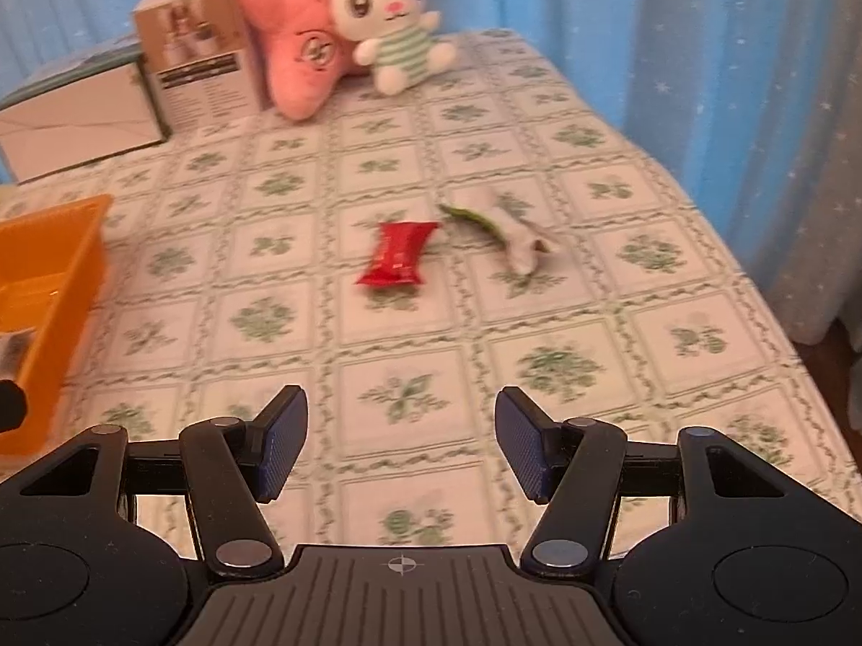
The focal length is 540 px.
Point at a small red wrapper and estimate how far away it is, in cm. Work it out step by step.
Position in the image: (400, 240)
Edges: (388, 286), (406, 222)
Span in pixels = √((406 - 388)² + (286 - 222)²) = 66 px
Real span ≈ 5.2 cm
Depth = focal length × real span / span in pixels = 540 × 5.2 / 66 = 42.5 cm
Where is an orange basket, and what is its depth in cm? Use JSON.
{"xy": [32, 272], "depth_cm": 48.7}
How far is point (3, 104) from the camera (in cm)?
59.8
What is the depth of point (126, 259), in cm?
49.1
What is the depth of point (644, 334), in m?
0.341
